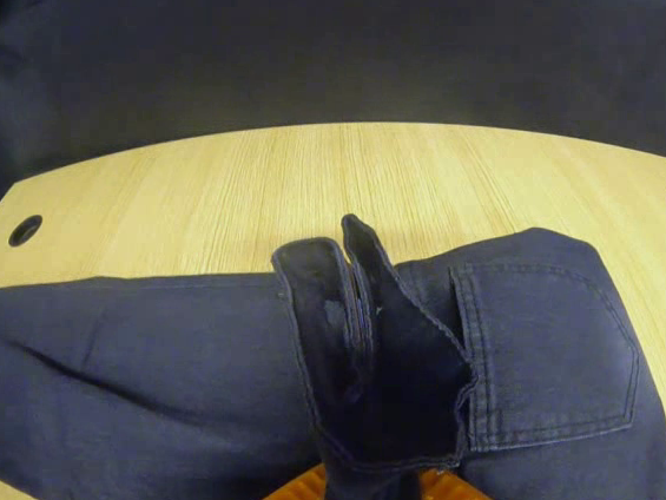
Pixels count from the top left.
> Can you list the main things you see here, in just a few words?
Dark blue garment, light wooden table, orange gripper tips
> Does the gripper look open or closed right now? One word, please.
Open
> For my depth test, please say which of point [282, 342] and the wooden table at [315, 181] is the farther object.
the wooden table at [315, 181]
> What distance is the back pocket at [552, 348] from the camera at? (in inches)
around 6.7 in
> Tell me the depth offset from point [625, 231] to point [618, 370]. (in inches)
around -5.6 in
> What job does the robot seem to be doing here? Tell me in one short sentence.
It seems to be handling a piece of clothing laid on a table.
